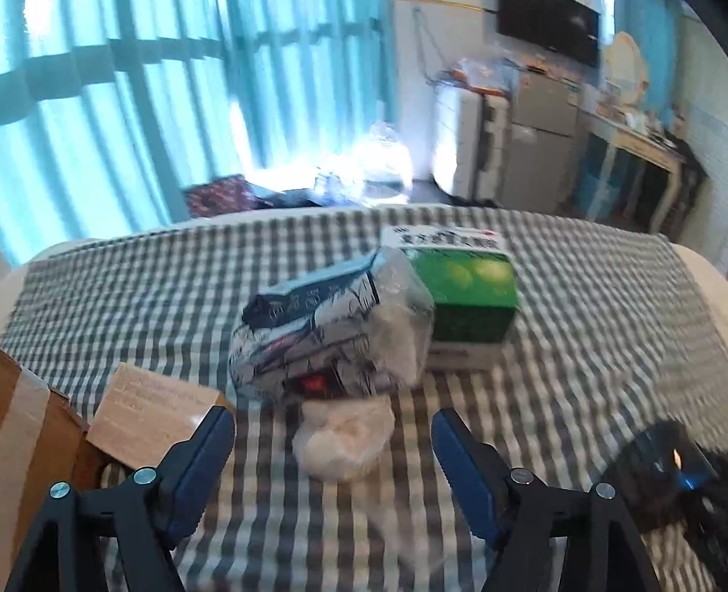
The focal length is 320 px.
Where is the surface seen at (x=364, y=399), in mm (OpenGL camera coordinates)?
(1, -51, -153)

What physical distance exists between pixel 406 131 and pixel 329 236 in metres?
1.582

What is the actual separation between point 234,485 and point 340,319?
0.123m

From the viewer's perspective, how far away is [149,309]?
25.3cm

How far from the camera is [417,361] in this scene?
0.481ft

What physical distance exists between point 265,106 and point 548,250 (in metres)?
1.765

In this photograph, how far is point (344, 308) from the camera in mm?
141

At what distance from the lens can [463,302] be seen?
0.540 feet

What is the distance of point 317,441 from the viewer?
142 mm

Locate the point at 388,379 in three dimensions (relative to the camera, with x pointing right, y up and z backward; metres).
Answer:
(0.012, -0.039, -0.147)

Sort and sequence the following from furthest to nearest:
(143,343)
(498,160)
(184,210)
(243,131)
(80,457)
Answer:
(243,131) > (498,160) > (184,210) > (143,343) > (80,457)

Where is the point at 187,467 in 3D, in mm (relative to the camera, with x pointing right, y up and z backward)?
(-45, -44, -66)

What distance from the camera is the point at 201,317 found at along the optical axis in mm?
249

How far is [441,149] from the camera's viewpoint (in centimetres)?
152.1

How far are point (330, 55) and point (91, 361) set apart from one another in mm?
1781

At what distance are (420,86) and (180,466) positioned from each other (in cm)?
183.5

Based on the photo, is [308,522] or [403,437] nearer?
[308,522]

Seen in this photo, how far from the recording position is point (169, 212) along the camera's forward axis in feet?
3.339

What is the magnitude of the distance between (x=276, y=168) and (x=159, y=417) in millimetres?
1889

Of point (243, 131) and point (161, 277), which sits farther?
point (243, 131)

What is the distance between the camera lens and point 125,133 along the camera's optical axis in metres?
0.681

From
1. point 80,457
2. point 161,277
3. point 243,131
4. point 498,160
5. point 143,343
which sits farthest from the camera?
point 243,131
